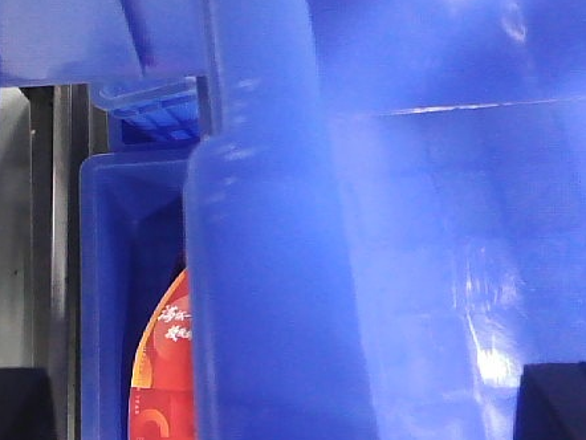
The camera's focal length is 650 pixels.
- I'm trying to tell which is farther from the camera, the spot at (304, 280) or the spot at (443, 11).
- the spot at (443, 11)
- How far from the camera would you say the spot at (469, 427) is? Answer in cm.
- Estimated at 26.4 cm.
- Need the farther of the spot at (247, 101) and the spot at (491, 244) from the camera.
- My answer is the spot at (491, 244).
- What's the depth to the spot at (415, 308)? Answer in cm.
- The camera is 27.6 cm from the spot at (415, 308).
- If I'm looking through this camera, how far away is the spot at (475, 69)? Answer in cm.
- 27.1 cm.
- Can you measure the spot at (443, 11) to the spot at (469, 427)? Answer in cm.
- About 16.0 cm, straight-line.
